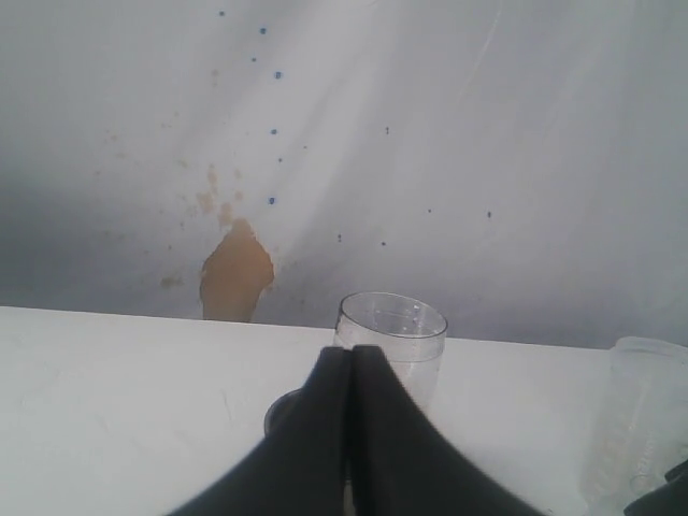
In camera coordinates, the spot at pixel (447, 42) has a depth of 73.8 centimetres.
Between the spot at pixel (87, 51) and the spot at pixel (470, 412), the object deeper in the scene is the spot at pixel (87, 51).
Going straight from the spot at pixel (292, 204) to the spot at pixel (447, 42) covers 31.8 centimetres.
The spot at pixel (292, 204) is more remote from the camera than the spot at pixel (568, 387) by 12.0 centimetres.
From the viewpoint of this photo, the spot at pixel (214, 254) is 81.3 centimetres away.
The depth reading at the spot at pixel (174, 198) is 78.6 centimetres.
